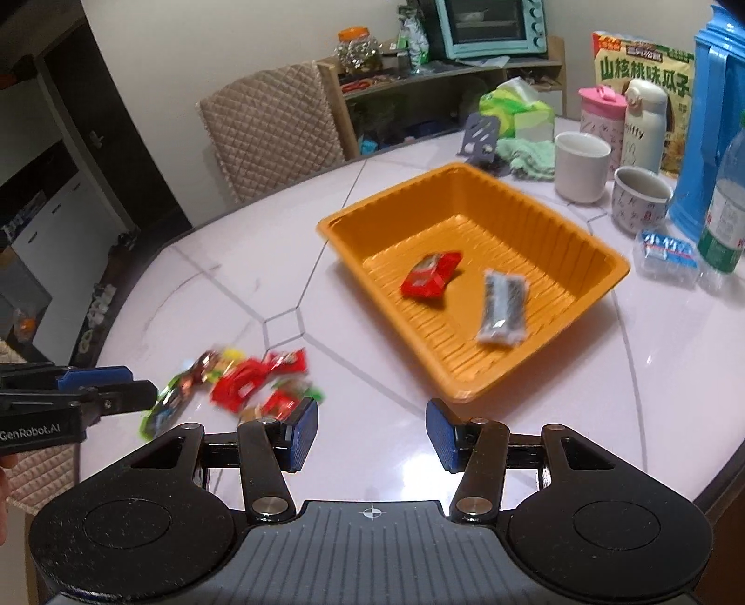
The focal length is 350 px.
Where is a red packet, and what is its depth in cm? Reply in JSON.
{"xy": [428, 280], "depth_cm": 34.8}
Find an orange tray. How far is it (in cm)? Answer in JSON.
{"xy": [454, 206], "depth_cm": 44.4}
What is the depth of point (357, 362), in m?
0.344
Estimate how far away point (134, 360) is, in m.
0.432
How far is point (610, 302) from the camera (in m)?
0.312
